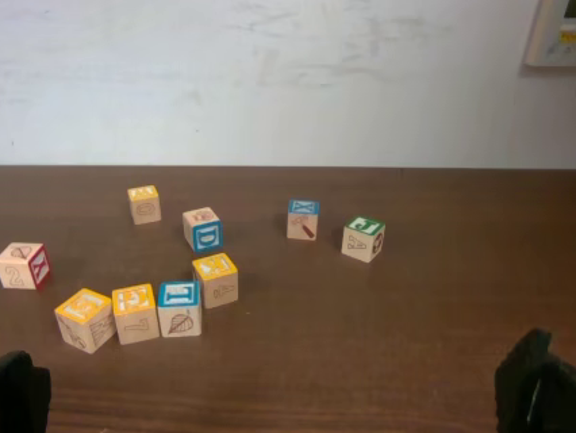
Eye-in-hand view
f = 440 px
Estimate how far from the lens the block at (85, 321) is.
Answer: 311 millimetres.
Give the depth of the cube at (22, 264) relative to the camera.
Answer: 374 millimetres.
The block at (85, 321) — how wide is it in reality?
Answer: 46 millimetres.
